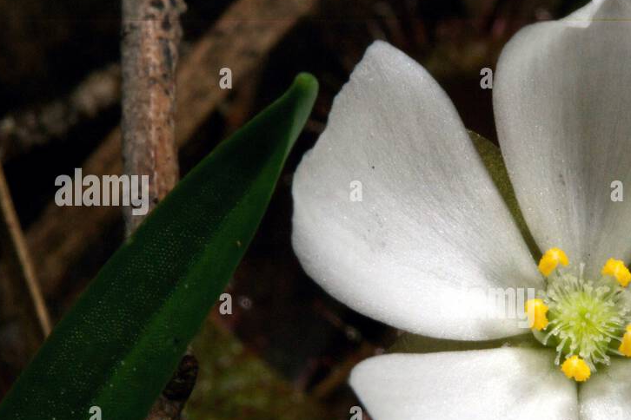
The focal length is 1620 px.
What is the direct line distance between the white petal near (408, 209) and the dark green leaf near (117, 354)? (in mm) roughly 18 mm
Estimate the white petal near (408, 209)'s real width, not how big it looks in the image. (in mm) Approximately 15 mm.
